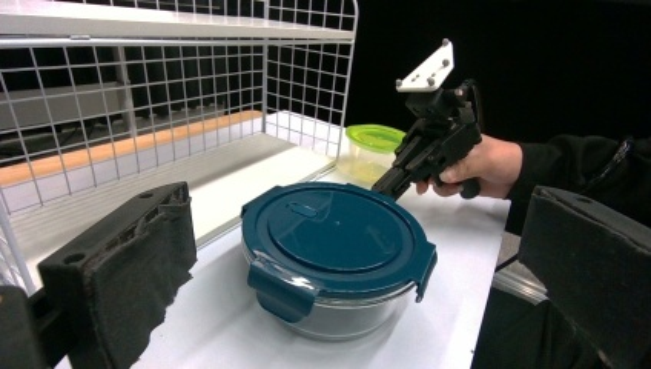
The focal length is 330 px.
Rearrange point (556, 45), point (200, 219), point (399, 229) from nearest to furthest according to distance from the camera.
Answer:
point (399, 229)
point (200, 219)
point (556, 45)

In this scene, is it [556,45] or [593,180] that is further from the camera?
[556,45]

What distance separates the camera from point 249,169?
17.92 inches

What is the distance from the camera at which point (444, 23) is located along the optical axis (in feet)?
3.422

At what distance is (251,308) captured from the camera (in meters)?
0.271

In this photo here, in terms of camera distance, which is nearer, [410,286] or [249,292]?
[410,286]

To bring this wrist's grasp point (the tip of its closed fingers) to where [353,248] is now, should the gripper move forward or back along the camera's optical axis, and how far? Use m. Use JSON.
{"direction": "forward", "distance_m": 0.132}

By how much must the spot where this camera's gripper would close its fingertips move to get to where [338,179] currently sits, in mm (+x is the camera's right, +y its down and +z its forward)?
(9, -16, 381)

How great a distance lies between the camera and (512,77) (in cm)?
98.1

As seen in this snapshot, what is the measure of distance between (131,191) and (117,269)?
0.360m

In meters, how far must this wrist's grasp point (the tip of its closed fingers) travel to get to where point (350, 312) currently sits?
0.137

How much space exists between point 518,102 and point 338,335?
1.000 meters

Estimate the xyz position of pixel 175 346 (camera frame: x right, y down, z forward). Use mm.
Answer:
(-106, 114, 233)

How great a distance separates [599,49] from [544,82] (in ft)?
0.443

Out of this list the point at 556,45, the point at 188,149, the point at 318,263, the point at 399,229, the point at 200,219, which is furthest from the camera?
the point at 556,45

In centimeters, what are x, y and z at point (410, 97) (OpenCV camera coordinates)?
(8.9, -9.1, 34.7)

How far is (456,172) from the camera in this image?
347 millimetres

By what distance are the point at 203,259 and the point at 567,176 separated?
0.390 meters

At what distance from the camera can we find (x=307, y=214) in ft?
0.903

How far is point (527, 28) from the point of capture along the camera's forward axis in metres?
0.933

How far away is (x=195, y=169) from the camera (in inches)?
17.16

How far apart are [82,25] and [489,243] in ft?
1.383

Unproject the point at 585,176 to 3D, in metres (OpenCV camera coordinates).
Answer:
(0.281, -0.010, 0.357)

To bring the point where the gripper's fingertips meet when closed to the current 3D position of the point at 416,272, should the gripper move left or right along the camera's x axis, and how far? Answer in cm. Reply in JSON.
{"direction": "right", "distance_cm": 5.4}

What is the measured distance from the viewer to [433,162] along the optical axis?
1.079ft

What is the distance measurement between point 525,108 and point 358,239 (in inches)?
37.80

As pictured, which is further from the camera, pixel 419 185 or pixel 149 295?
pixel 419 185
